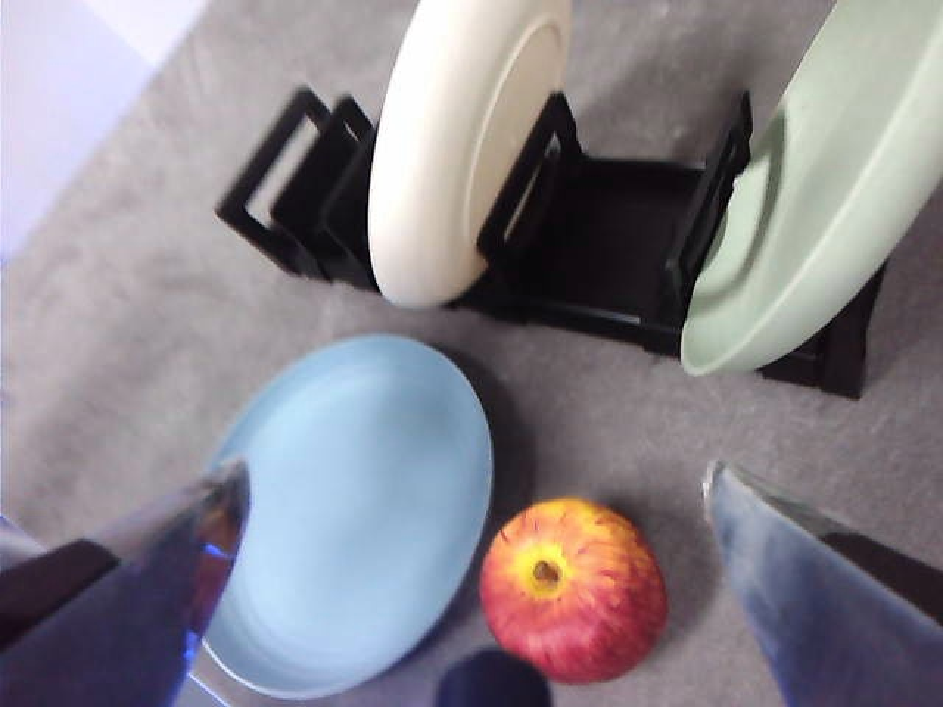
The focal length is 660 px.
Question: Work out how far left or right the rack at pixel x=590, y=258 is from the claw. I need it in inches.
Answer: right: 2.5

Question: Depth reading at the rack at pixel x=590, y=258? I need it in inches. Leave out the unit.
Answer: 15.5

